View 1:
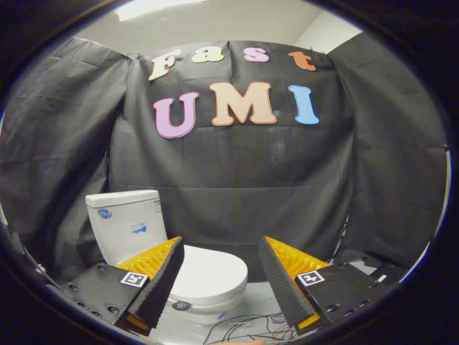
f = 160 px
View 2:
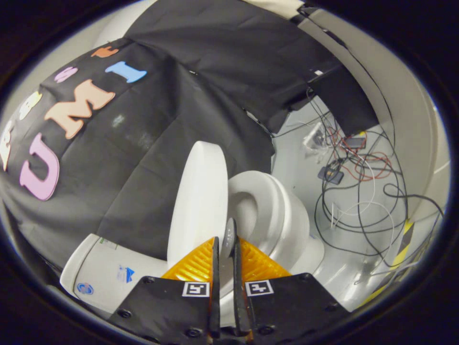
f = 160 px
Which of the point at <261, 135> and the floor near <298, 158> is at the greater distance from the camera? The point at <261, 135>, it's more distant.
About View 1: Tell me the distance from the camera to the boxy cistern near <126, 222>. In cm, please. Approximately 46cm.
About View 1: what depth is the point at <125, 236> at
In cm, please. Maybe 44cm.
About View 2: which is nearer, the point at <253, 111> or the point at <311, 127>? Should be the point at <311, 127>.
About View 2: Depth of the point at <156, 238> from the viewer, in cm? Somewhere near 57cm.
